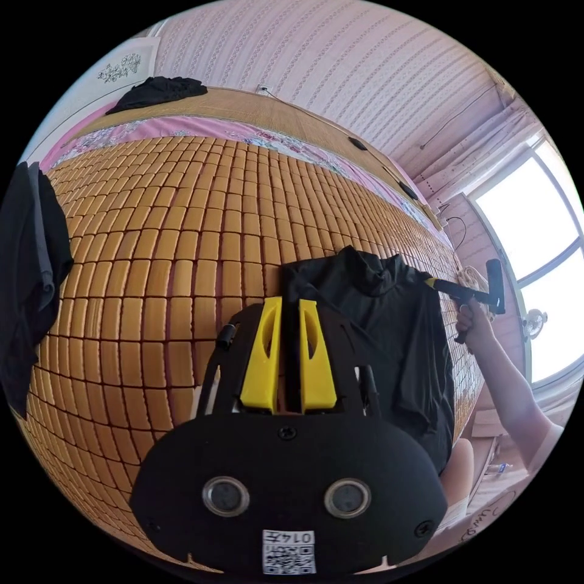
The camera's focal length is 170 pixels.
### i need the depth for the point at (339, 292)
Roughly 22.7 centimetres

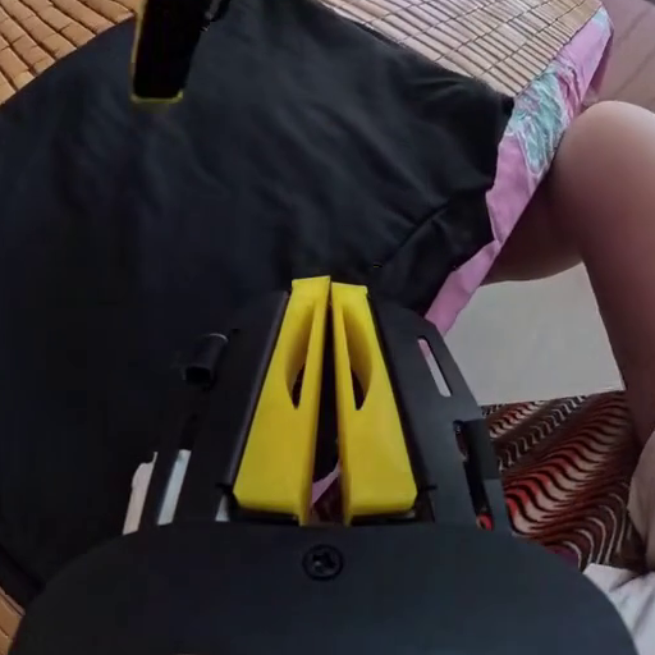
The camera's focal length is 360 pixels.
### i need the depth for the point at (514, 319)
Roughly 104.5 centimetres

